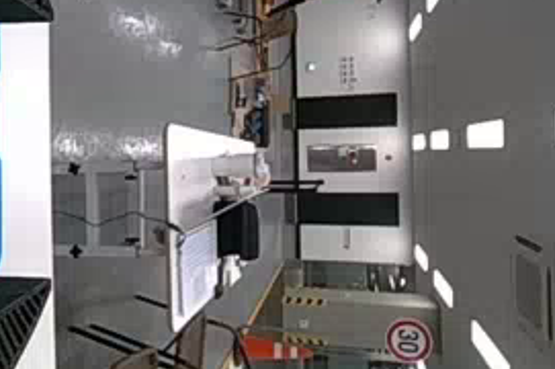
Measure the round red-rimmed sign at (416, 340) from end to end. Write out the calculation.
Real size ≈ 44.8 cm
Edge pixels: (388, 340), (433, 340)
Size in the image = 433 − 388 = 45 px
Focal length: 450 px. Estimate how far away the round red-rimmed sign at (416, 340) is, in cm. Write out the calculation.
Depth = focal length × real size ÷ size in the image = 450 × 44.8 ÷ 45 = 448.0 cm
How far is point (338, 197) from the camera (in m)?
8.099
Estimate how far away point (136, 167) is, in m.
1.393
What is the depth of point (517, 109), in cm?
400.2
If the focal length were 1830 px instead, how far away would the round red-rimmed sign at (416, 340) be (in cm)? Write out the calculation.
Depth = focal length × real size ÷ size in the image = 1830 × 44.8 ÷ 45 = 1821.9 cm
